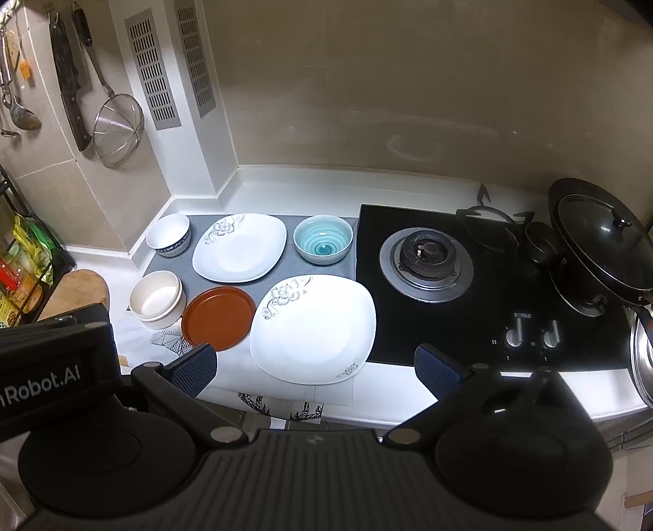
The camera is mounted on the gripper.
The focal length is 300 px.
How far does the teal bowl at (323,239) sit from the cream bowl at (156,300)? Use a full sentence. The distance separating the cream bowl at (156,300) and the teal bowl at (323,239) is roughly 38 centimetres.
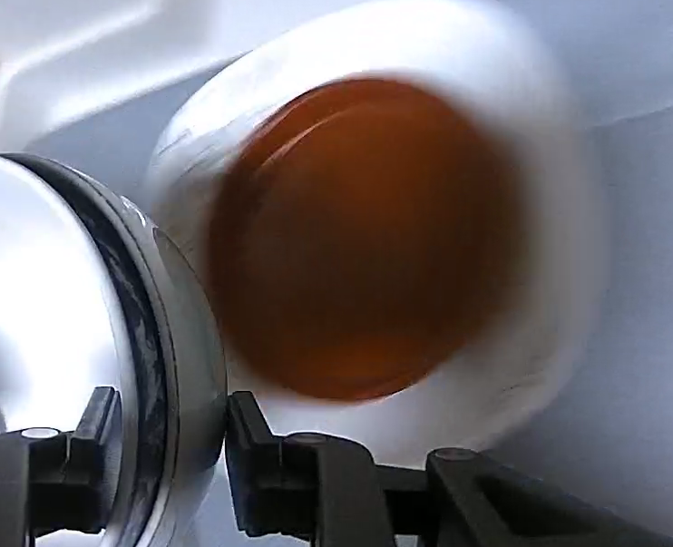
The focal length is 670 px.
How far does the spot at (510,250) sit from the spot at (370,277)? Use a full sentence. The distance separating the spot at (370,277) and the spot at (510,250) is roughly 6 centimetres.
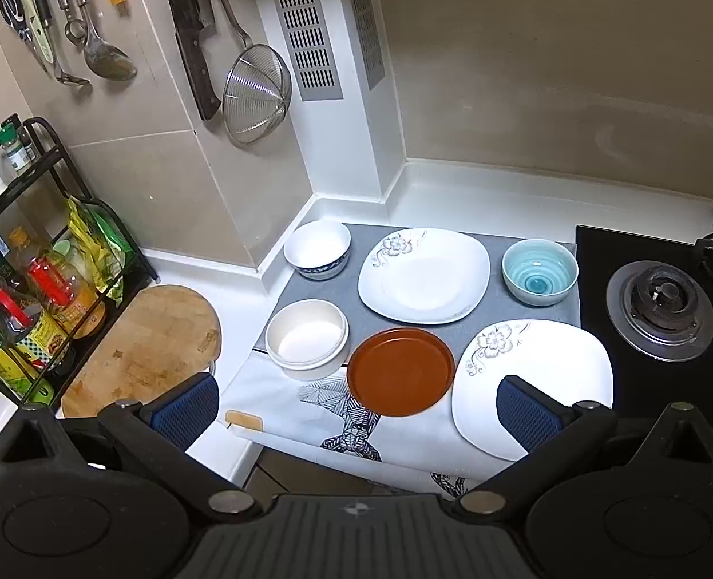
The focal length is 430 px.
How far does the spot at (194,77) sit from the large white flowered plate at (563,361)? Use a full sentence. The distance separating the large white flowered plate at (563,361) and the spot at (194,77) is roughly 61 centimetres.
